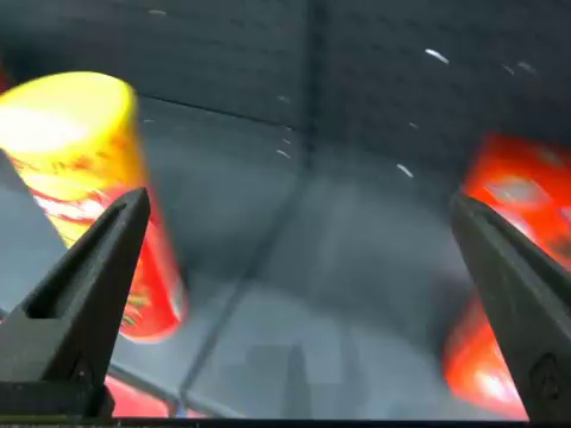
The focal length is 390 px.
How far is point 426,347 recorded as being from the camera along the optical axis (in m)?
0.348

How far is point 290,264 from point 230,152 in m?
0.186

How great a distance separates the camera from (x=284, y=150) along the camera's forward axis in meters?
0.483

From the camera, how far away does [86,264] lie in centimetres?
9.1

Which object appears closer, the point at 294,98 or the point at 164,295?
the point at 164,295

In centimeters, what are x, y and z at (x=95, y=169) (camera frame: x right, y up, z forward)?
(-10.3, 2.4, 20.7)

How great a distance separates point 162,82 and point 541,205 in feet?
1.433

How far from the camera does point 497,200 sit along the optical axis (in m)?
0.375

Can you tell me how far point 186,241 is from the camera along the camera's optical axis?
42.7 cm

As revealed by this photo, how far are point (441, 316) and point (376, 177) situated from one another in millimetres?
174

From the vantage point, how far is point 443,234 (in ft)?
1.462

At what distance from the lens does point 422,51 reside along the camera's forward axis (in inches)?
13.97

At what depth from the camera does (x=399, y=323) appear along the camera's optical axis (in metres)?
0.365

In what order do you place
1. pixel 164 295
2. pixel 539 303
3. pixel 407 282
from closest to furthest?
pixel 539 303
pixel 164 295
pixel 407 282

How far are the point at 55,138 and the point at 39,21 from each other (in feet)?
1.363

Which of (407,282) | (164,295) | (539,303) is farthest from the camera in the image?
(407,282)

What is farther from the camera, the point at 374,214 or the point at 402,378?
the point at 374,214

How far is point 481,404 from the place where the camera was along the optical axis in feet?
1.039

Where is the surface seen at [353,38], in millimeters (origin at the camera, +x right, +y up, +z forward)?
(64, 166, 368)

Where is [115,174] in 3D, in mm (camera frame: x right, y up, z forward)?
(-96, 23, 217)

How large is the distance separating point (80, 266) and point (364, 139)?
38.5 centimetres

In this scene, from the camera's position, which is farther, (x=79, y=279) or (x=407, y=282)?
(x=407, y=282)

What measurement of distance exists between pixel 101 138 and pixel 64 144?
18mm
